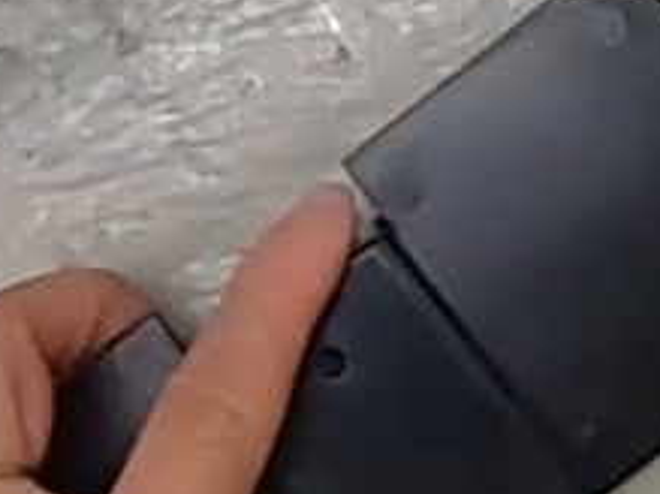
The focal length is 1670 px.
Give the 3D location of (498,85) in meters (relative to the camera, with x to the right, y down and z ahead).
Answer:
(0.028, -0.027, 0.275)

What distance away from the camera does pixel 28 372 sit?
26.6cm

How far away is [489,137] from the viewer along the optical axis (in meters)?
0.276

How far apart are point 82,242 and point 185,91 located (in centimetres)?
3.3

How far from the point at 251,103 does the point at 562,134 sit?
60 millimetres

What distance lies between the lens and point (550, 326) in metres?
0.277

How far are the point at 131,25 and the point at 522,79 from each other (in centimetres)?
7.5

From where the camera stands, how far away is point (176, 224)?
0.306 meters

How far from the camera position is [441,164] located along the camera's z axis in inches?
10.90

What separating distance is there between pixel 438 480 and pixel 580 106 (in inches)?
2.60

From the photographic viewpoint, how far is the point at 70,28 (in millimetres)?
307

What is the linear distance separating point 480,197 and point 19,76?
0.089m

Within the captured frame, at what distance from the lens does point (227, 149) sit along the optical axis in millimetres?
305

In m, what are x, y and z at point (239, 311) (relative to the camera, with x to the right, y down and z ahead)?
(-0.014, 0.010, 0.260)

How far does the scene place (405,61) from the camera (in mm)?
300

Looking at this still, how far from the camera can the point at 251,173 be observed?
305mm

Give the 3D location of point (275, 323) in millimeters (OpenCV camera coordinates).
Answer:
(-8, 12, 261)
